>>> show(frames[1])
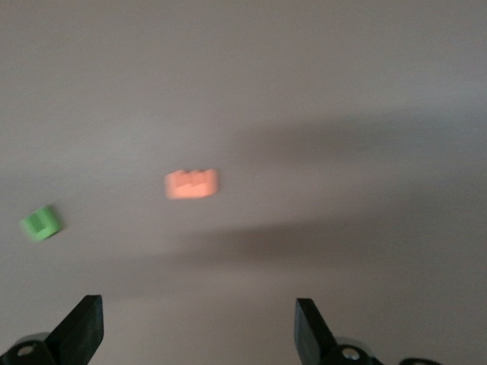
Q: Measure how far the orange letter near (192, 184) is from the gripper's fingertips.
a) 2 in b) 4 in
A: b) 4 in
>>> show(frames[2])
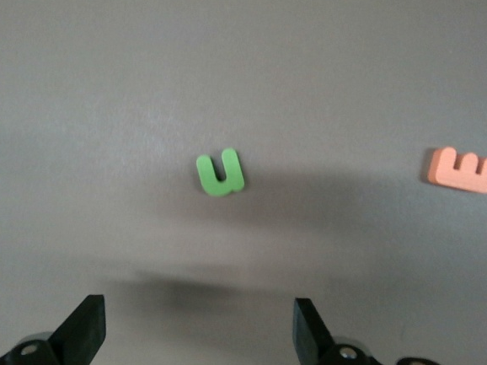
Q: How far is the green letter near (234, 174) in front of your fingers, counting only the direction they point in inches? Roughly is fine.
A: 1 in
